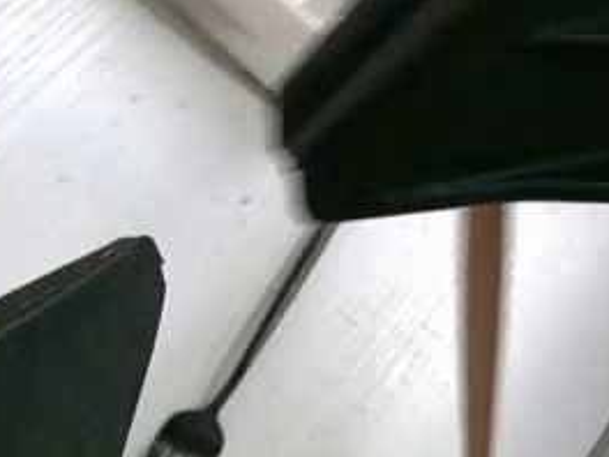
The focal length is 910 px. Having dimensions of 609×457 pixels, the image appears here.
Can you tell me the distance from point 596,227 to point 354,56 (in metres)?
0.367

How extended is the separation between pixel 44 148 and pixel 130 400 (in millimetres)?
256

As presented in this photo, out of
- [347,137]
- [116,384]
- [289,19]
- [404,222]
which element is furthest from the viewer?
[404,222]

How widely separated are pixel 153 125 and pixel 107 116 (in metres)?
0.019

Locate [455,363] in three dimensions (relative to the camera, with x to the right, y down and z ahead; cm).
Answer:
(7.2, 6.4, 43.0)

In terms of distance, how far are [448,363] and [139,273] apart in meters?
0.304

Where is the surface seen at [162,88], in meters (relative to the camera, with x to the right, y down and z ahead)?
(-0.059, -0.060, 0.394)

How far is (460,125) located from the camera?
0.118 m

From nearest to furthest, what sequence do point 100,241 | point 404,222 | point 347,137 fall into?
1. point 347,137
2. point 100,241
3. point 404,222

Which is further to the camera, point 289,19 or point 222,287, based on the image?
point 222,287

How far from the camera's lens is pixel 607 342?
455mm

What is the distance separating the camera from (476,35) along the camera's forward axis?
0.359 feet

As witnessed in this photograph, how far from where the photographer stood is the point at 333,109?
116 mm

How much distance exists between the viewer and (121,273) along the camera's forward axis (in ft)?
0.456

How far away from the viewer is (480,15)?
0.108 m

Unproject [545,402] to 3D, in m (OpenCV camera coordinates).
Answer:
(0.120, 0.087, 0.444)

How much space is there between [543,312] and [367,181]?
13.57 inches

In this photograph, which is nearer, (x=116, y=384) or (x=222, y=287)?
(x=116, y=384)

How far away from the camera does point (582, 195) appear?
0.404ft

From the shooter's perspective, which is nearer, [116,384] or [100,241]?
[116,384]

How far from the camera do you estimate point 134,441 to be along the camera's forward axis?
0.391 m

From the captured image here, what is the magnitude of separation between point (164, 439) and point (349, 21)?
11.86 inches

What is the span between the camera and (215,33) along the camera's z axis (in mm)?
400
